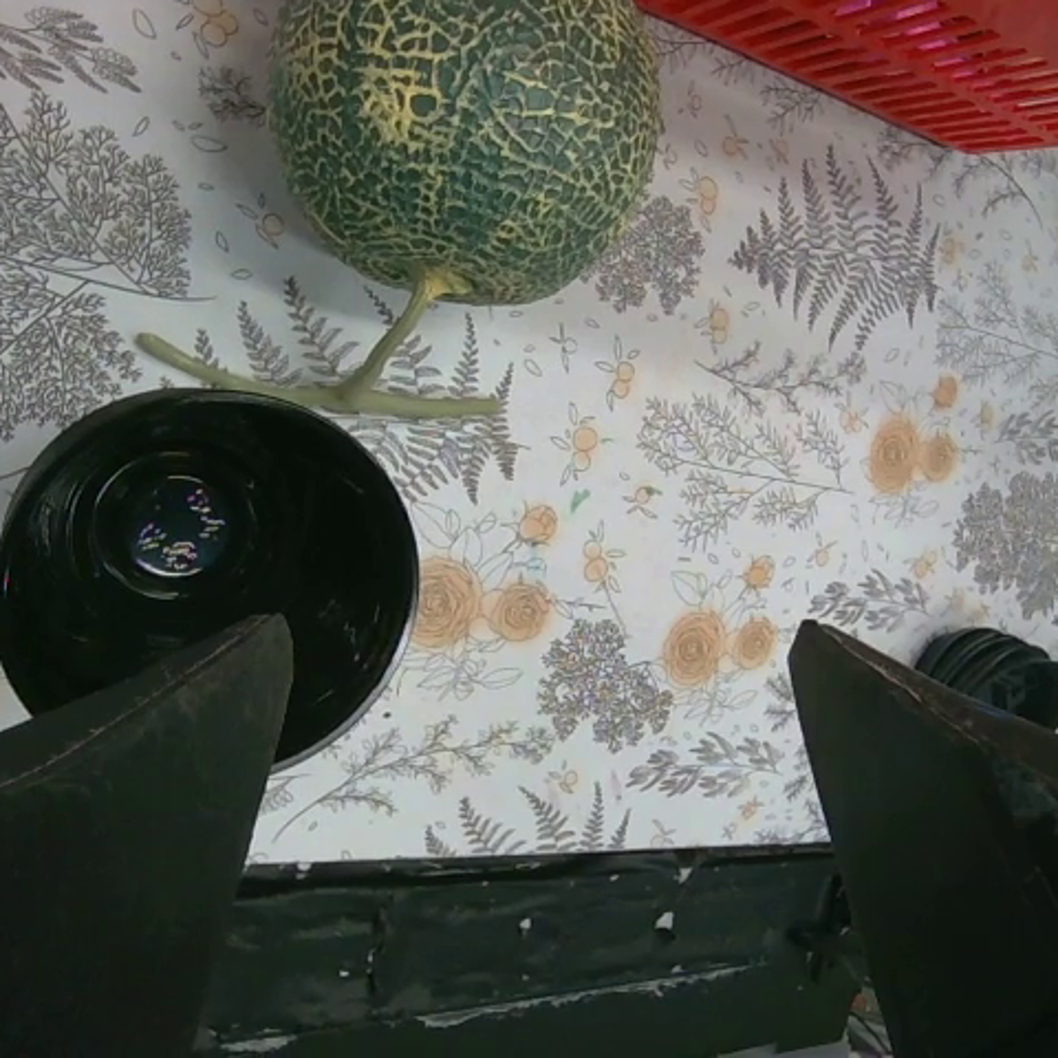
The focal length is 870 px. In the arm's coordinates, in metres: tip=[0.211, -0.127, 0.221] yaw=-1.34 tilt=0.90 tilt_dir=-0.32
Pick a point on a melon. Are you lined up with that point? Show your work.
Melon: at (466, 142)
Where the gripper would land if lowered straight down: (329, 553)
Offset right in the picture ~ 0.033 m
Offset up in the picture ~ 0.108 m
Picture right, in the arm's axes = (cos(yaw), sin(yaw)) = (cos(-1.34), sin(-1.34)) = (0.229, -0.973)
Picture up, in the arm's axes = (-sin(yaw), cos(yaw)) = (0.973, 0.229)
Move = offset right * picture right + offset up * picture up = 0.033 * (0.229, -0.973) + 0.108 * (0.973, 0.229) = (0.113, -0.007) m
Target = tip + move = (0.211, -0.127) + (0.113, -0.007) = (0.324, -0.134) m
Length of the move = sqrt(0.113**2 + (-0.007)**2) = 0.113 m
Lined up (within 0.02 m)? 0.113 >= 0.02, so no
